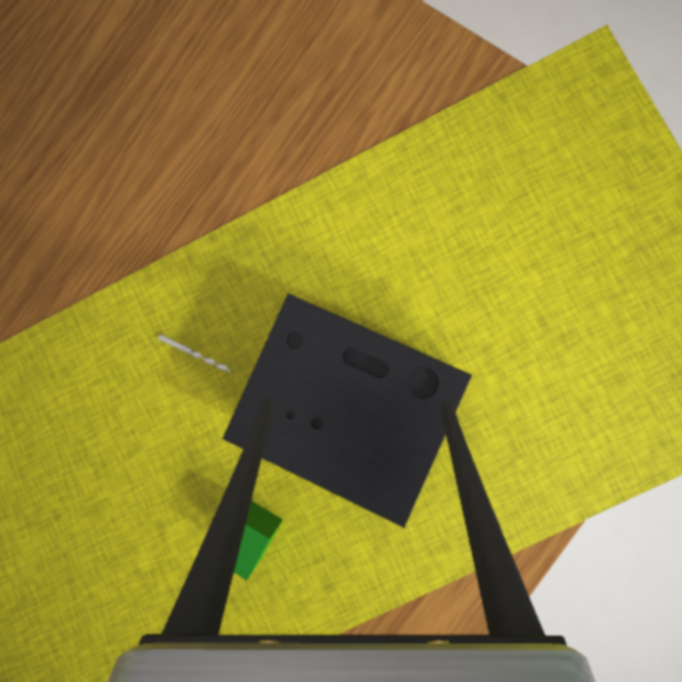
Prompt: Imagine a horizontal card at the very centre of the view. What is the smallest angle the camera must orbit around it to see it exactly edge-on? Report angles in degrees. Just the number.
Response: 82

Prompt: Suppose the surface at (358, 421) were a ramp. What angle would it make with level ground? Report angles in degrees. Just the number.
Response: 0

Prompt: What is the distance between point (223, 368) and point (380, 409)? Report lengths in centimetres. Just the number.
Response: 12.3

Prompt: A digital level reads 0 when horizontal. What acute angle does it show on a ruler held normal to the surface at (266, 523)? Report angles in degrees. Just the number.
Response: 0

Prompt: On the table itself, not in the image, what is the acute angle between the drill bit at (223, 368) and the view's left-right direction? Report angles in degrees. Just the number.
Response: 25

